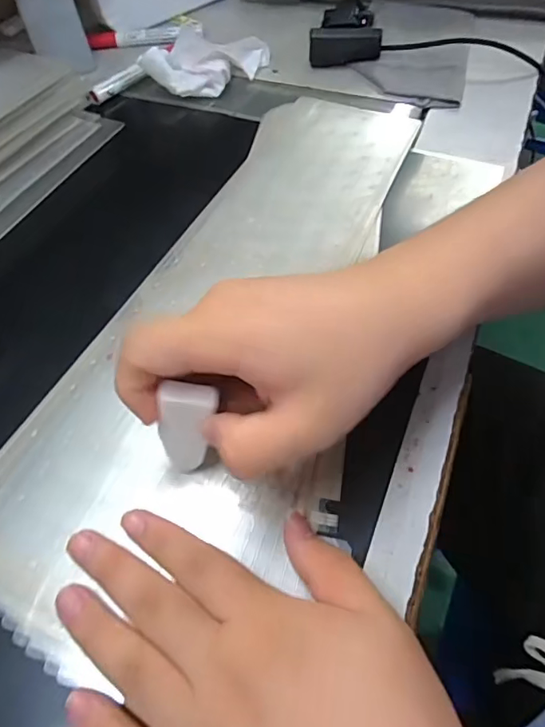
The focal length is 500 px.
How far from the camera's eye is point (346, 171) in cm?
37.1

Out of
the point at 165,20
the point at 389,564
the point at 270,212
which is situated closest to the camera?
the point at 389,564

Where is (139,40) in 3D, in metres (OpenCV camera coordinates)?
(-0.152, -0.369, 0.512)

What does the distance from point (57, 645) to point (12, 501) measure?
0.070m

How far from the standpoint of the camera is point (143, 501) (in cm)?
25.3

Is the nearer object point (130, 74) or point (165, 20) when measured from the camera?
point (130, 74)

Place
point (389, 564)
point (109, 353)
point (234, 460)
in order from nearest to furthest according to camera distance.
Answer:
point (234, 460) < point (389, 564) < point (109, 353)

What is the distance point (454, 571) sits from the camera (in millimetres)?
569

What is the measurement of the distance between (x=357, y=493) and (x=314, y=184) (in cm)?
22.7

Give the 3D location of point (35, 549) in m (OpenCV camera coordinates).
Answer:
(-0.111, 0.083, 0.244)

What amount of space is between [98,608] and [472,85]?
494 millimetres

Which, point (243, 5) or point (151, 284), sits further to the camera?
point (243, 5)

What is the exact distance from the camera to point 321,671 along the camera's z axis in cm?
18.5

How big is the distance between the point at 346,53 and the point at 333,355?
1.304 feet

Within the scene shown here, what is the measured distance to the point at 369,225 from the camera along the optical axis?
0.339 meters

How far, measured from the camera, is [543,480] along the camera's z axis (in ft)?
1.871

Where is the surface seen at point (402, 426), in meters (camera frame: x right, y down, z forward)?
(0.068, 0.030, 0.273)

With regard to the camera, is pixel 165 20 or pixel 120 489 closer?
pixel 120 489

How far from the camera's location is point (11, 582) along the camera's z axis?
237 millimetres

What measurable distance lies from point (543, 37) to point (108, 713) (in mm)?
650

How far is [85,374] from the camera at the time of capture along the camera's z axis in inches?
11.50

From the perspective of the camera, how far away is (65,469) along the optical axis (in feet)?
0.866

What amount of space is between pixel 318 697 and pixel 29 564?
0.140 m
